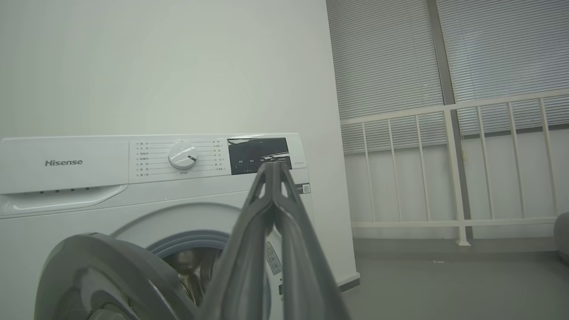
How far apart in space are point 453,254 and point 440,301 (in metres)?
0.54

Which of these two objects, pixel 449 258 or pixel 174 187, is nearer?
pixel 174 187

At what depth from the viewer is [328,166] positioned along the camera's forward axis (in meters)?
1.29

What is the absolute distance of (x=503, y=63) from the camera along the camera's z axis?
1.24m

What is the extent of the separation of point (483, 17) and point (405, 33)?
1.476ft

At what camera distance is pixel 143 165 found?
429mm

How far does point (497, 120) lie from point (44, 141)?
77.23 inches

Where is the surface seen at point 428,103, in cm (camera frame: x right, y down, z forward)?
(97.1, -33.6, 142.3)

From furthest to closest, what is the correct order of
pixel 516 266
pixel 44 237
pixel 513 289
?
pixel 516 266
pixel 513 289
pixel 44 237

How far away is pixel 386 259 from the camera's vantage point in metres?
1.51

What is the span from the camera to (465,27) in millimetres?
1312

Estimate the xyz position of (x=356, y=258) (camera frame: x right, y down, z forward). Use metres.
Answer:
(0.542, 0.765, 1.580)

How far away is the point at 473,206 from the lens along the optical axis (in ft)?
4.41

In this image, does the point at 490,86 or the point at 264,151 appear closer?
the point at 264,151

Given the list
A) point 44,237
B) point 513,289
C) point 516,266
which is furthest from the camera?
point 516,266

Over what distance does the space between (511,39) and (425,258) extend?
147.4cm

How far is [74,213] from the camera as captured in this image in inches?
14.60

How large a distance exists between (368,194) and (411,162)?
1.252 ft

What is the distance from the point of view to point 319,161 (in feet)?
4.06

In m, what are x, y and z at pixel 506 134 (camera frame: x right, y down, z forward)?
(1.352, -0.119, 1.245)

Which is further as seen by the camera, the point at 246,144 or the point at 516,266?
the point at 516,266

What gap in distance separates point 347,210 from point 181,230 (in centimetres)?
109.2

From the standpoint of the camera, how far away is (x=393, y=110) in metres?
1.52
